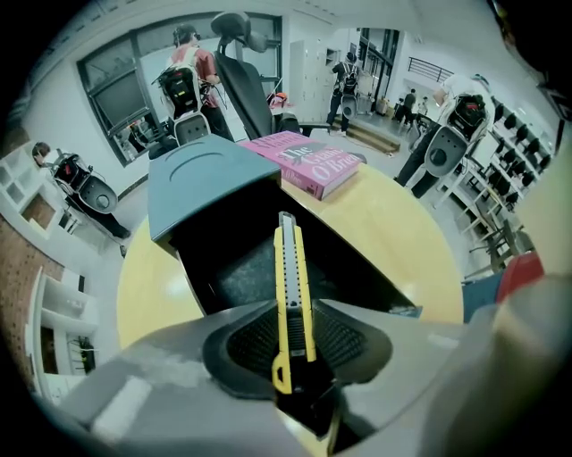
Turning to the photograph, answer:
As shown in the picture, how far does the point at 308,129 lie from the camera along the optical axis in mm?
763

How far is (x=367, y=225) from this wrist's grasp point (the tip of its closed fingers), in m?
0.141

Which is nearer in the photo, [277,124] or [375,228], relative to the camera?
[375,228]

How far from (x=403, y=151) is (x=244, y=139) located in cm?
326.5

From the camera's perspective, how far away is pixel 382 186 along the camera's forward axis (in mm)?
242

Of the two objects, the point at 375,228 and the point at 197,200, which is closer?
the point at 197,200

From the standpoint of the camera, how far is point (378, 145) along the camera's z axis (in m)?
2.017

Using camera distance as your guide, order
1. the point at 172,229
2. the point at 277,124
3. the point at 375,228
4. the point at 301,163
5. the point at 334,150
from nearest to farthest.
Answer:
the point at 172,229 → the point at 375,228 → the point at 301,163 → the point at 334,150 → the point at 277,124

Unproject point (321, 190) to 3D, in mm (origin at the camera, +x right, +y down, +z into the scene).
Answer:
(48, -61, 191)

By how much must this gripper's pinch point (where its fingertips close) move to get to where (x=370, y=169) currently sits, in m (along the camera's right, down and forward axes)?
(0.191, -0.207, 0.172)

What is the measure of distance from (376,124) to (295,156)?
411.6 cm

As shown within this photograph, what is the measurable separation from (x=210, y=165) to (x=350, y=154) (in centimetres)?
28.3

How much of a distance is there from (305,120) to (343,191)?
329.8 cm

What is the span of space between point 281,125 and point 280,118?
0.185 ft

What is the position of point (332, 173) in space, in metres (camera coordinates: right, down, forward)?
(0.073, -0.097, 0.208)

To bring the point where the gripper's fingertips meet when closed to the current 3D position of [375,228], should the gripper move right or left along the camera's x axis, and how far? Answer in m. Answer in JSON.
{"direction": "right", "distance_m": 0.119}

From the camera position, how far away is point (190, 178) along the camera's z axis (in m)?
0.134

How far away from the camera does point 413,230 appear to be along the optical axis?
0.178 m

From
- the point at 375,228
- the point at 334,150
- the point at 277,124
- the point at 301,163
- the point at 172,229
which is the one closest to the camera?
the point at 172,229

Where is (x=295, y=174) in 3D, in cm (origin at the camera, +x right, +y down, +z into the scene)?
(1.0, -9.4, 21.0)

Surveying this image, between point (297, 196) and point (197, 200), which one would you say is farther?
point (297, 196)

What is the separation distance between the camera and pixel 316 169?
212 millimetres

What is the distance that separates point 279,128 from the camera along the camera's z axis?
60.4 centimetres

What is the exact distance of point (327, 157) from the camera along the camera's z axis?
244 millimetres

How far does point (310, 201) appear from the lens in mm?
201

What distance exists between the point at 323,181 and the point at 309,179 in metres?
0.021
